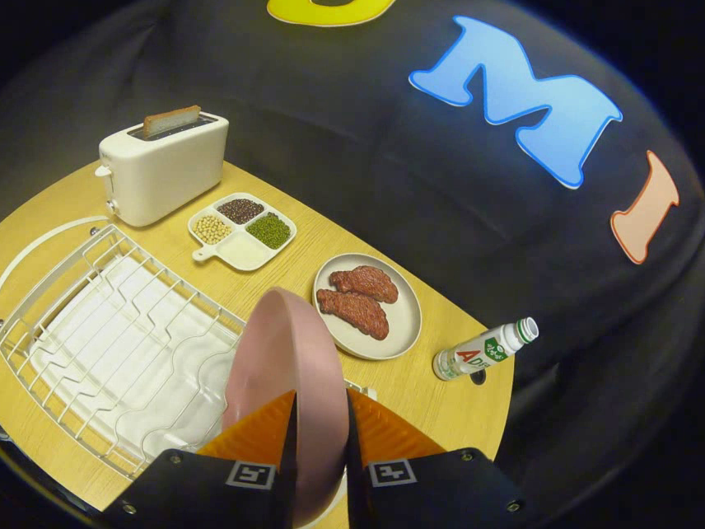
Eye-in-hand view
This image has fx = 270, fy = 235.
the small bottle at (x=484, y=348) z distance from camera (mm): 337
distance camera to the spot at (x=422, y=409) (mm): 349
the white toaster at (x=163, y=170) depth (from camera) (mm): 306
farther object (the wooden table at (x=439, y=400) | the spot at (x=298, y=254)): spot at (x=298, y=254)
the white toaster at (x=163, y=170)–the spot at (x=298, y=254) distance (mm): 283
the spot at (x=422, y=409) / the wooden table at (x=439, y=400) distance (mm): 41
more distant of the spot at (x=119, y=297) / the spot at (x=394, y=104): spot at (x=394, y=104)
